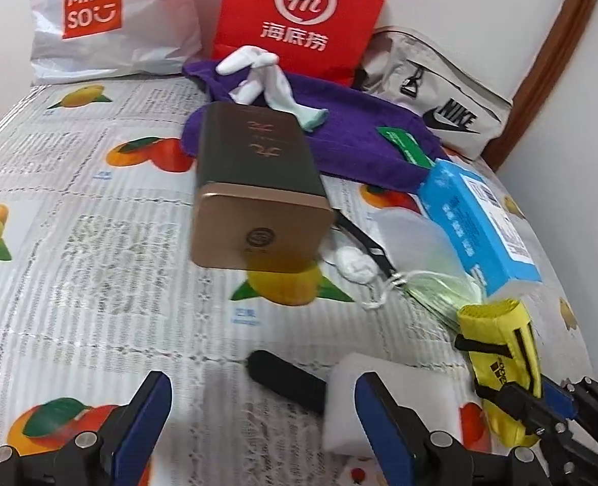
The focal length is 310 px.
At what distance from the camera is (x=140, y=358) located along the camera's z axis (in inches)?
5.62

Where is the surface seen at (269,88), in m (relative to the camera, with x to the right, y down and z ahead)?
(-0.030, -0.190, 0.349)

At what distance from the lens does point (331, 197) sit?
29.6cm

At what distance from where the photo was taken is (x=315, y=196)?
180 millimetres

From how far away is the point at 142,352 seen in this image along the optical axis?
0.146m

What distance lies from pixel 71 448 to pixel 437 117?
24.43 inches

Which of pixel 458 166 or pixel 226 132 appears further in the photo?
pixel 458 166

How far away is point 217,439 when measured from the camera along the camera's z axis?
0.131m

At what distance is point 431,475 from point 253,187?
152mm

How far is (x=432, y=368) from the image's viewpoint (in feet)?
0.675

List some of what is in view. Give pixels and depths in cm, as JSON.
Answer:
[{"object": "purple cloth", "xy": [349, 135], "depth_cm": 39.7}]

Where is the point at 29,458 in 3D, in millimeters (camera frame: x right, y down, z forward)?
(-73, 56, 45)

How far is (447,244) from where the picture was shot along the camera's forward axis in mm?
275

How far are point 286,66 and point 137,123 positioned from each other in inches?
10.40

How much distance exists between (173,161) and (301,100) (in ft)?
0.824

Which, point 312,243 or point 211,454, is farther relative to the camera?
point 312,243

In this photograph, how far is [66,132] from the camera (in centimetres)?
24.6

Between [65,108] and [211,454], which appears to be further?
[65,108]
